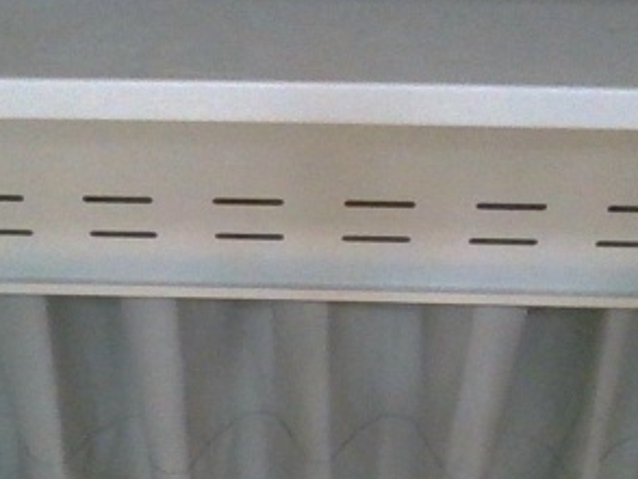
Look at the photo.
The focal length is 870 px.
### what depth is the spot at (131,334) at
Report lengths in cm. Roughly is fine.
approximately 69 centimetres

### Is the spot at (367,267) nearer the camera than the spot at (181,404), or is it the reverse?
the spot at (367,267)

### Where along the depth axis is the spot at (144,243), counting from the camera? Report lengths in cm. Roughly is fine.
approximately 60 centimetres

